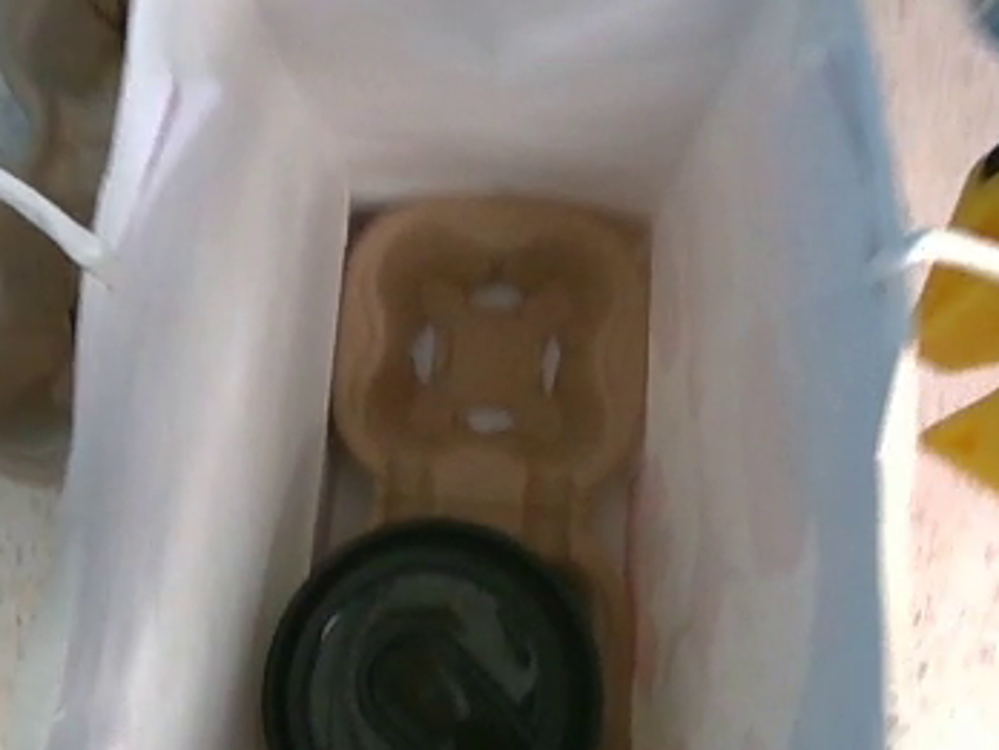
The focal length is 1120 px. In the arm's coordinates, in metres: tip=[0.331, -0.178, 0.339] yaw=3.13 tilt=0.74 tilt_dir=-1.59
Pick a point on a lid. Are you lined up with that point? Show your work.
Lid: at (432, 679)
Where the gripper would land if lowered vertically: (487, 587)
Error right in the picture: about -0.014 m
Error up in the picture: about -0.023 m
Picture right, in the arm's axes = (cos(yaw), sin(yaw)) = (cos(3.13), sin(3.13)) = (-1.000, 0.012)
Picture up, in the arm's axes = (-sin(yaw), cos(yaw)) = (-0.012, -1.000)
Move = error right * picture right + error up * picture up = -0.014 * (-1.000, 0.012) + (-0.023) * (-0.012, -1.000) = (0.014, 0.023) m
Target = tip + move = (0.331, -0.178) + (0.014, 0.023) = (0.345, -0.155) m
Length of the move = sqrt(0.014^2 + 0.023^2) = 0.027 m
Lined up (within 0.02 m)? 0.027 >= 0.02, so no
